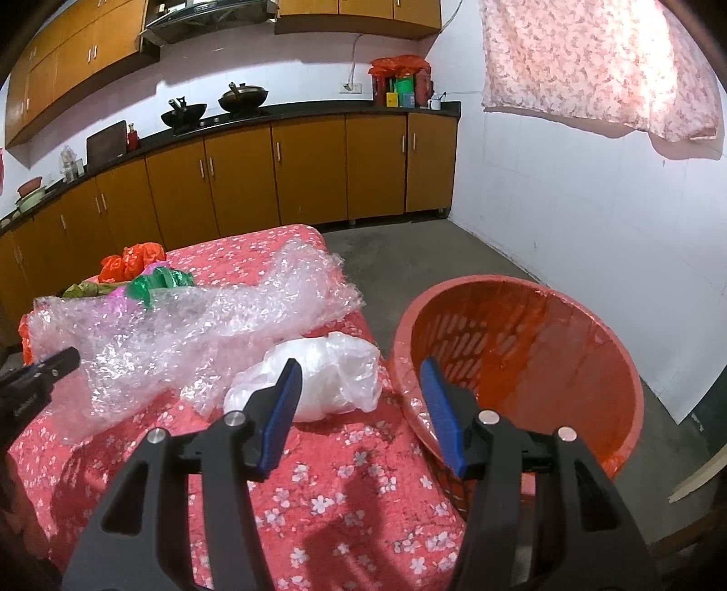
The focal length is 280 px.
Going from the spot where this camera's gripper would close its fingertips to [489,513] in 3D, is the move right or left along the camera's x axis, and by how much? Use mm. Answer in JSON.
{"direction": "right", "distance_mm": 26}

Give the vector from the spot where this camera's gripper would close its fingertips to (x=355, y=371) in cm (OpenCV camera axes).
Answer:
(-0.5, 0.8, 3.3)

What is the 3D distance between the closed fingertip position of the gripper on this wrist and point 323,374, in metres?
0.042

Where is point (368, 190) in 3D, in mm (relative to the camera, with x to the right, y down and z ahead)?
(37, -657, 1633)

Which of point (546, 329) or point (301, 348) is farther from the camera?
point (546, 329)

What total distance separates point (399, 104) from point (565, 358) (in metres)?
1.952

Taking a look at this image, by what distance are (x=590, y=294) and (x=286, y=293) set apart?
1.289 meters

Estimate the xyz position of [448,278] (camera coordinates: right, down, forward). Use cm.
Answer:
(41.0, -8.9, 128.9)

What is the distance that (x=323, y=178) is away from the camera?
4.953ft

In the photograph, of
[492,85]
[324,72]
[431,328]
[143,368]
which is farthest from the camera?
[324,72]

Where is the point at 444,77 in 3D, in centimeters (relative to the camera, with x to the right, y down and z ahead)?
(57.5, -153.7, 144.9)

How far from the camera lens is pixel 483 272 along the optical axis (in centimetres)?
133.3

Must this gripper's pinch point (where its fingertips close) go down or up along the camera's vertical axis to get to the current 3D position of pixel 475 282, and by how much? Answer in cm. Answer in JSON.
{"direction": "up", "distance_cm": 5.4}

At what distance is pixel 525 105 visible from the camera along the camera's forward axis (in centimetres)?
94.5

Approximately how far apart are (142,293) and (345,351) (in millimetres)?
193

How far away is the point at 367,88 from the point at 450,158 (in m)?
0.859

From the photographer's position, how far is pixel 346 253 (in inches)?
58.70

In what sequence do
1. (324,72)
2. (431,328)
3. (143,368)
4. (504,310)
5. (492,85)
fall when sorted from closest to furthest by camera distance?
(143,368), (431,328), (504,310), (492,85), (324,72)

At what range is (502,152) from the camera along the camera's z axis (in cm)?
124.2

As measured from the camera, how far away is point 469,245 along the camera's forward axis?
1586 mm

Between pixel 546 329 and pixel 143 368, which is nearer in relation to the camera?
pixel 143 368

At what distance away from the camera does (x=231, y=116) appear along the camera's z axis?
1.339m

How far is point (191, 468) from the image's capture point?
0.059 metres

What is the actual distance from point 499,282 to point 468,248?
1327 mm

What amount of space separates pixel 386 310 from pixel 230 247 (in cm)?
76.3

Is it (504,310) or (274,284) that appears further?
(504,310)

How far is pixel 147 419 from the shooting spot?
0.538 feet
